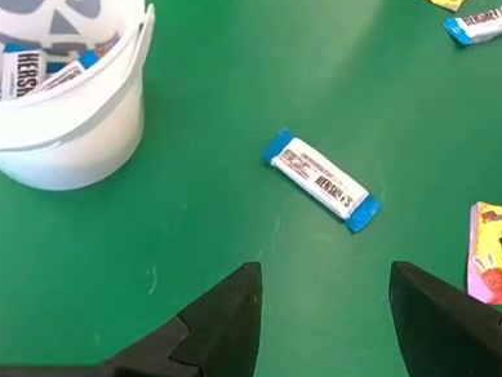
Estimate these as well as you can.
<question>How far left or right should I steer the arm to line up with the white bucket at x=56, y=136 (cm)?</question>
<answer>Left 13.2 centimeters</answer>
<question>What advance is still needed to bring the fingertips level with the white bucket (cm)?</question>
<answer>Approximately 11.6 centimeters</answer>
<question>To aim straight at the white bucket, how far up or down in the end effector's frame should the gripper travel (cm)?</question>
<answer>Up 1.8 centimeters</answer>
